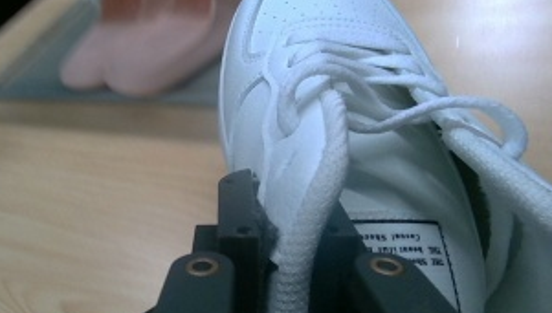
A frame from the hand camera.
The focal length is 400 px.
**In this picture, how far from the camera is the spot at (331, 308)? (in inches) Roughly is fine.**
3

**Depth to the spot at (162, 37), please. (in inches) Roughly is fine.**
16

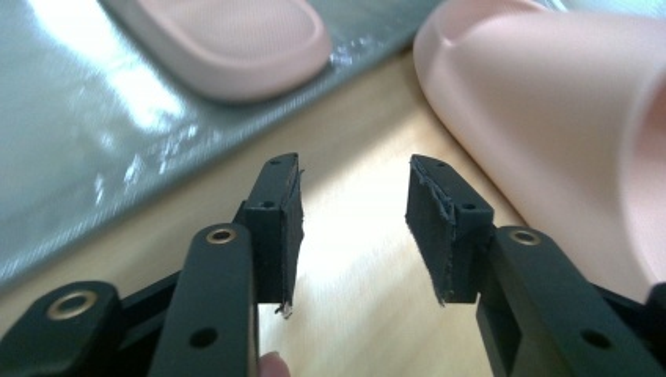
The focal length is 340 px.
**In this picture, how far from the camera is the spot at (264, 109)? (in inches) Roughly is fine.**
7

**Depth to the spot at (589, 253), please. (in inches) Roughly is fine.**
5

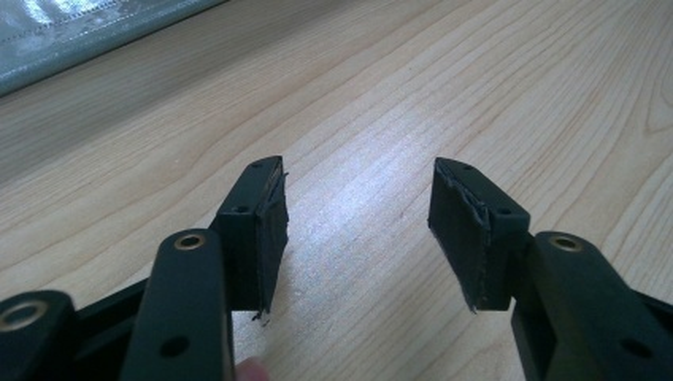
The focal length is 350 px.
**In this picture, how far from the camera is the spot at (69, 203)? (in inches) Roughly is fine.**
5

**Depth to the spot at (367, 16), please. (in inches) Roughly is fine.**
8

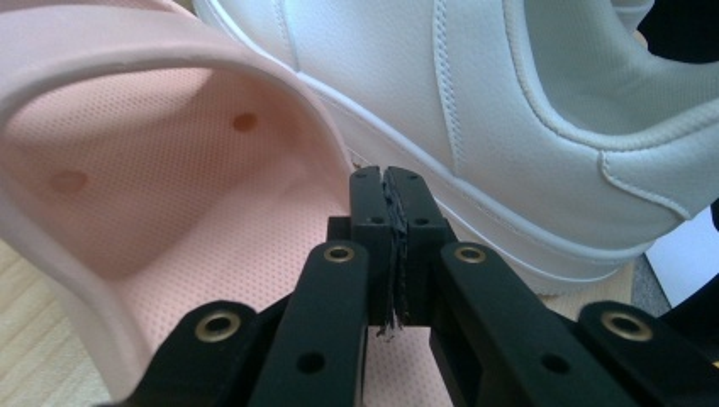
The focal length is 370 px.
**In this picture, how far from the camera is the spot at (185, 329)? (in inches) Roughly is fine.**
2

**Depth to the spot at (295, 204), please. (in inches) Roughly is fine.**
6

